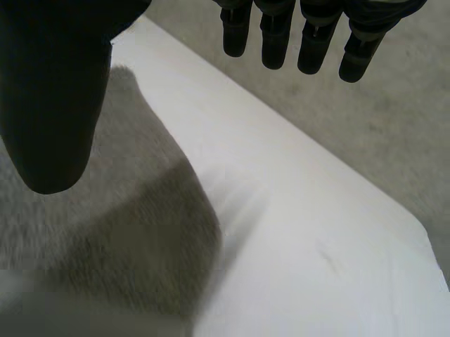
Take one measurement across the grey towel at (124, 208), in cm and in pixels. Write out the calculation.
Physical span ~ 20.7 cm
Opposite edges: (26, 271), (191, 166)
Span in pixels = sqrt((191 - 26)**2 + (271 - 166)**2) = 196 px
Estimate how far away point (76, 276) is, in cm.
20.7
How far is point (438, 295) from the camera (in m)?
0.43
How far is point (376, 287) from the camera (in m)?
0.37
